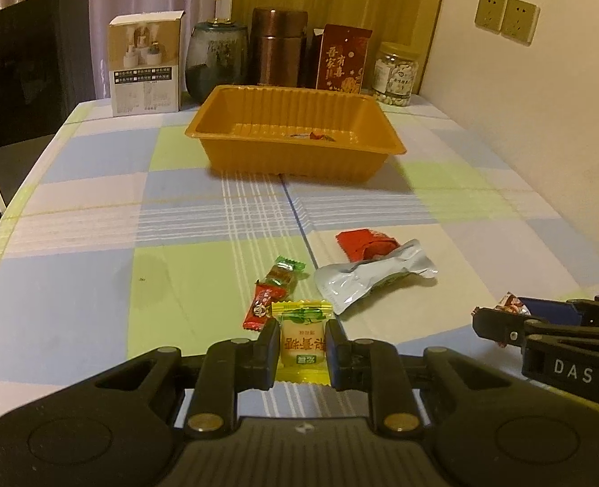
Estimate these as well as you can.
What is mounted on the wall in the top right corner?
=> It is a pair of electrical outlets.
What's the depth of the green candy @ column 284, row 271 in this frame? Use cm. Just the number.
=> 30.1
Tell me how far into the scene the orange tray @ column 295, row 141 sits, measured from the camera. Use cm. Just the number.
=> 38.1
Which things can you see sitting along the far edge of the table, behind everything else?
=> Boxes, a dark jar, a brown canister, a clear jar
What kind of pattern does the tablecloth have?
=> Large plaid checks with stripes
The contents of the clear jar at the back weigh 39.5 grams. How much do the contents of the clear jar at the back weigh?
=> 39.5 grams
closest to cam between the point at column 405, row 63 and the red packet @ column 365, row 243?
=> red packet @ column 365, row 243
The yellow candy @ column 303, row 343 and the silver pouch @ column 370, row 280: how much farther off is the second one? Use cm. Just the number.
=> 14.2
